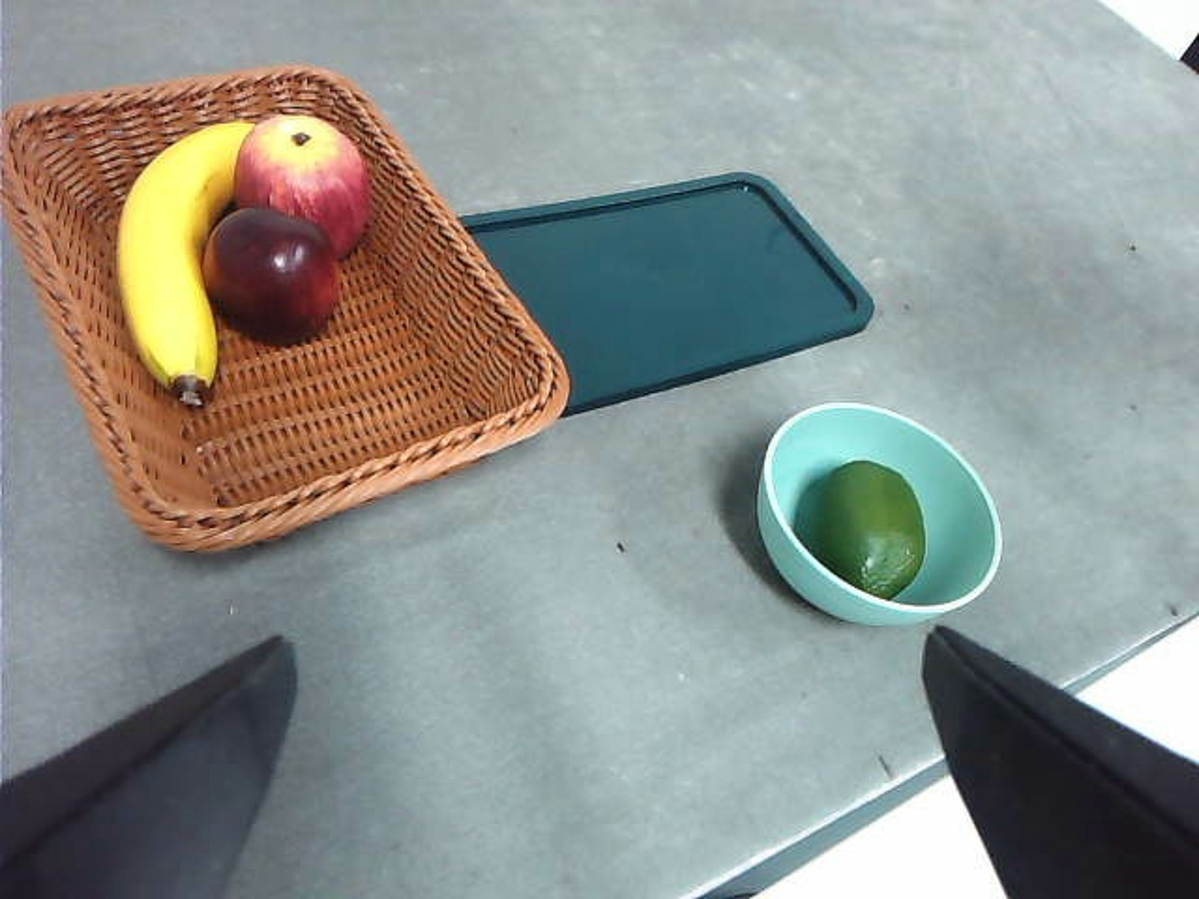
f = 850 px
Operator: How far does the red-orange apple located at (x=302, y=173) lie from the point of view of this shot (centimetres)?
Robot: Around 43.0 cm.
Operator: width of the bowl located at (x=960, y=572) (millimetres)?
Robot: Around 120 mm.
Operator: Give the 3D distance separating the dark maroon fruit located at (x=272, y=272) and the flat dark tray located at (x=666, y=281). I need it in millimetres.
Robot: Around 245 mm.
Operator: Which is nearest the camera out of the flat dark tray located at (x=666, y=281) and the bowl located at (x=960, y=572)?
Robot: The bowl.
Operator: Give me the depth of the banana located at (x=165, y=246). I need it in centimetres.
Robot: Around 41.1 cm.
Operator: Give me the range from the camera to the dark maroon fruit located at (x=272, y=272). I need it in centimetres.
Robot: Around 40.5 cm.
